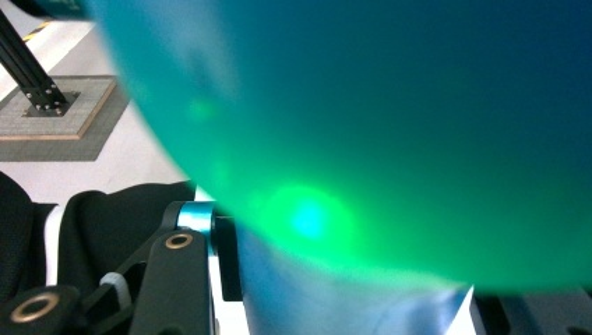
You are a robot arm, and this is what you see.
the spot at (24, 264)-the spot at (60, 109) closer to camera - The spot at (24, 264)
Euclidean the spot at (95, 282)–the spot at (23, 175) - 1100 mm
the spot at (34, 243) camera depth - 295 mm
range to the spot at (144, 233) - 323 mm
